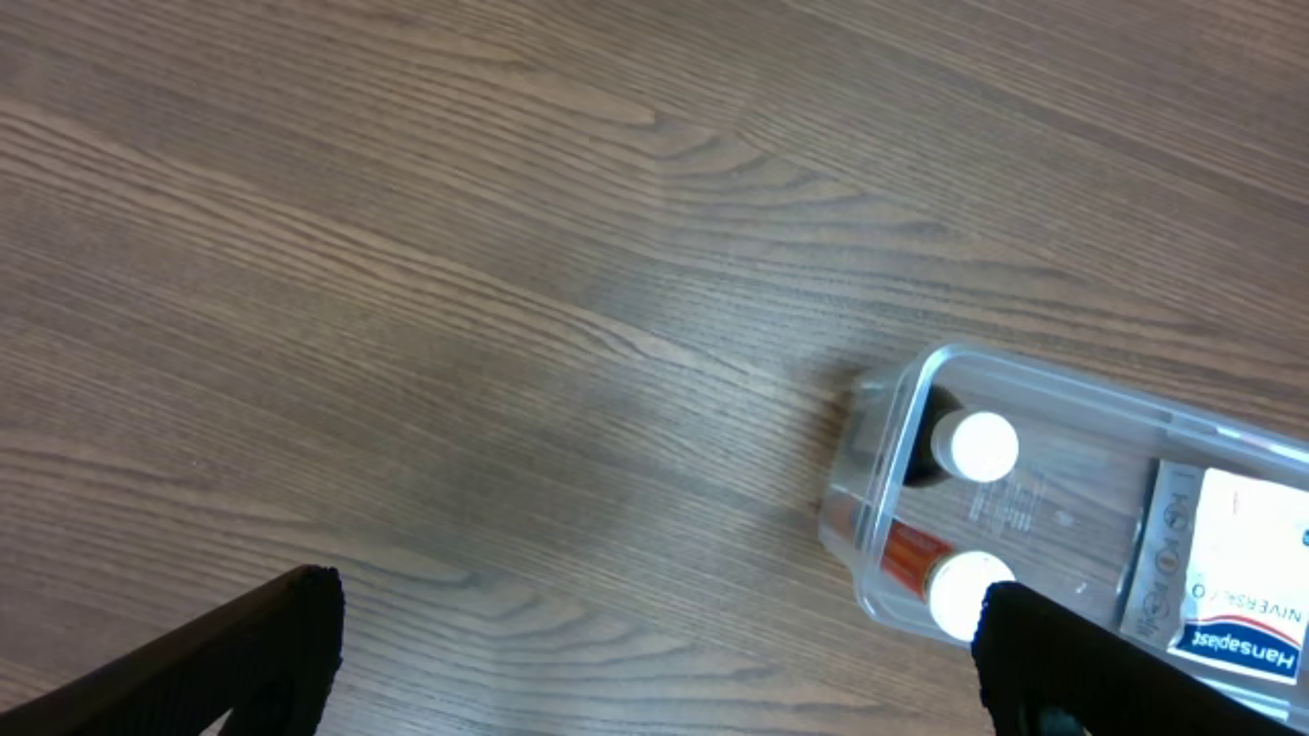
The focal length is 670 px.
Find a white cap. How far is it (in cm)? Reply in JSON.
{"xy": [974, 438], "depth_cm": 29.2}
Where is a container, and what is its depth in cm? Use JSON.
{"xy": [1056, 518], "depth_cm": 40.3}
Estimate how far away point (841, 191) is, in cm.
39.2
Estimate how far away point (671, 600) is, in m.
0.382
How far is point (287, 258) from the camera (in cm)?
36.5
